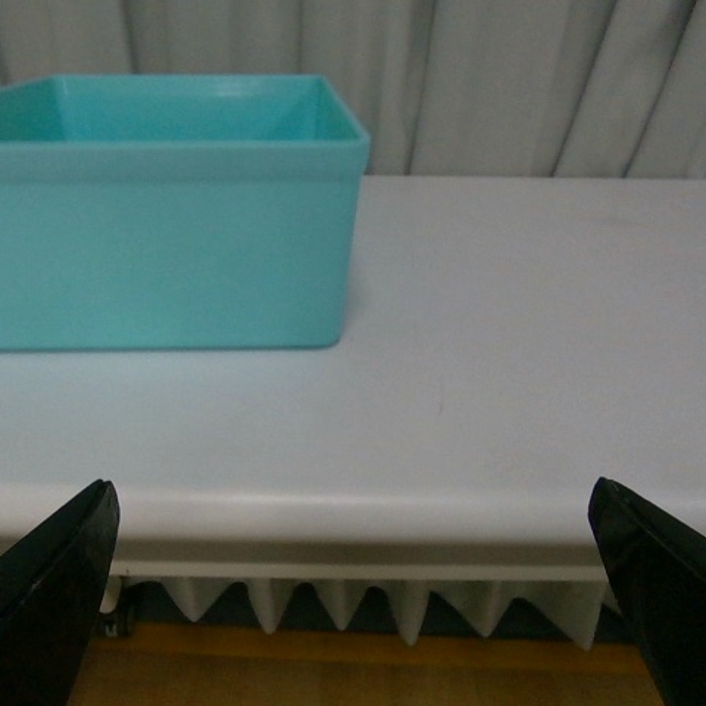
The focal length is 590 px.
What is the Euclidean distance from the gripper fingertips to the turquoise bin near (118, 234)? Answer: 0.227 m
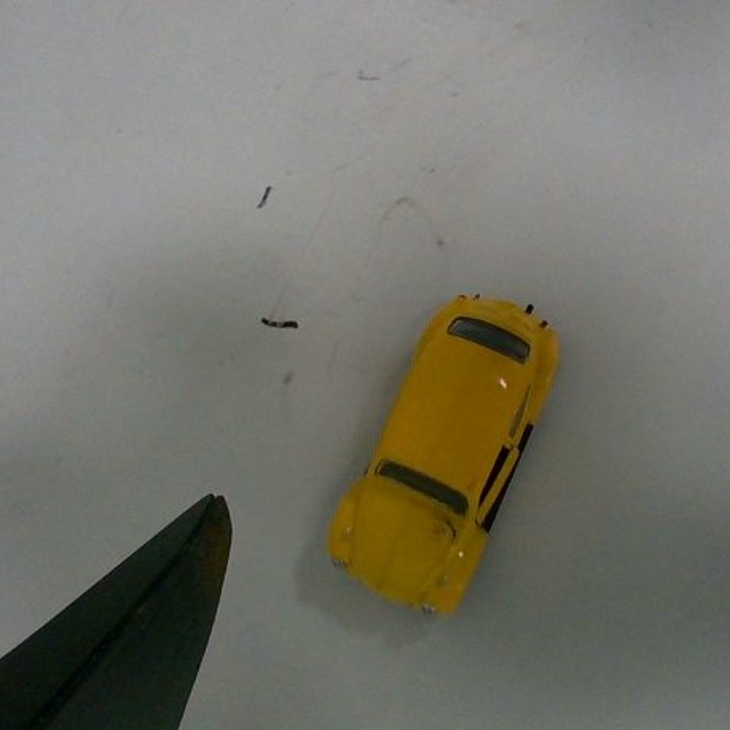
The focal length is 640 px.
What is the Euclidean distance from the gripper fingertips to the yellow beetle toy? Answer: 0.072 m
